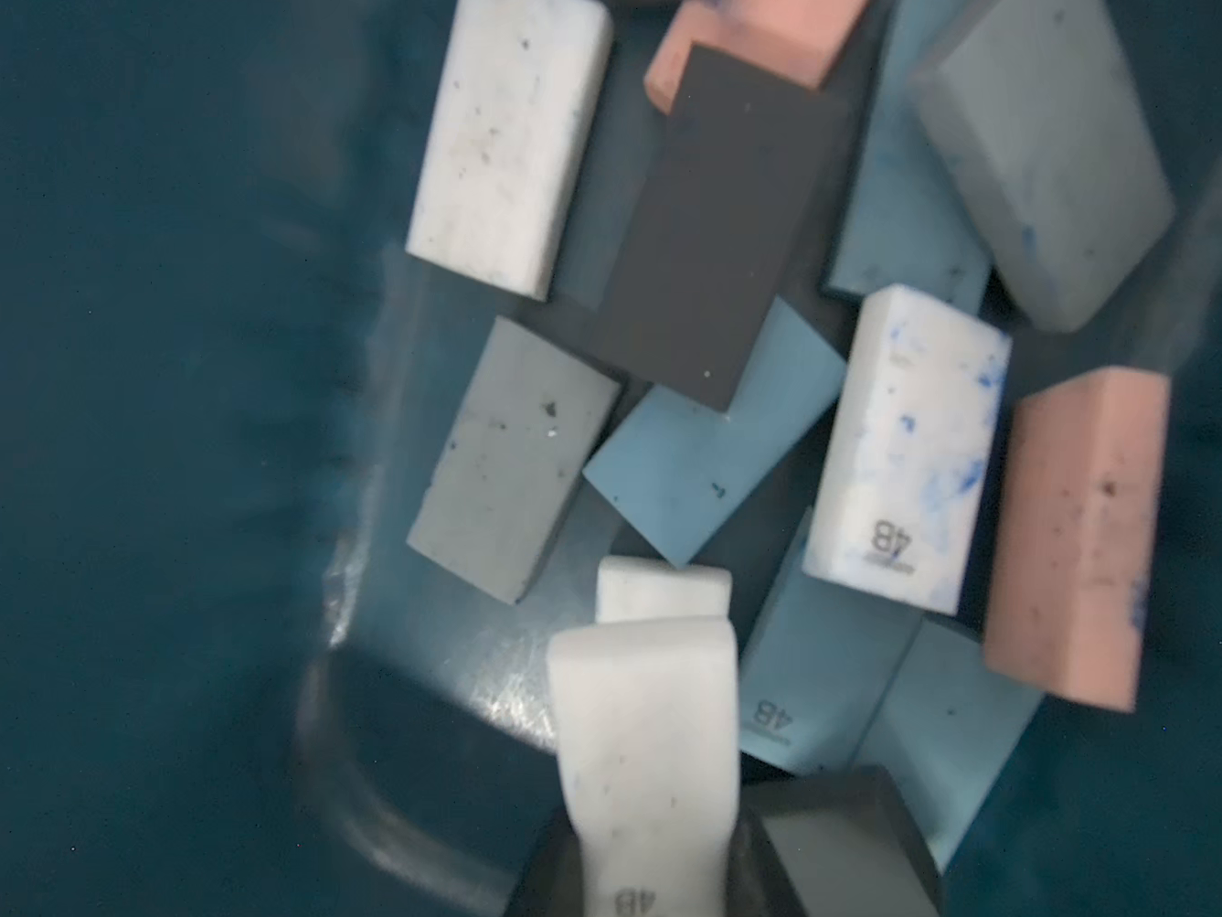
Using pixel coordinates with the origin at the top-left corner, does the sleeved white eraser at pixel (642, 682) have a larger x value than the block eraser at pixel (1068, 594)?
no
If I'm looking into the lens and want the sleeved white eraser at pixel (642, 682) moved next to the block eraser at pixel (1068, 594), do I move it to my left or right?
left
